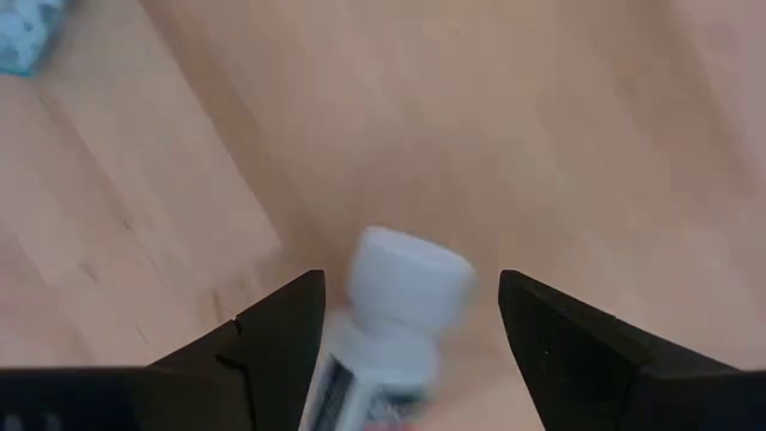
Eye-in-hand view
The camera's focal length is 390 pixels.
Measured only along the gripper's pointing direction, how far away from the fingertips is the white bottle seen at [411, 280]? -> about 10 millimetres
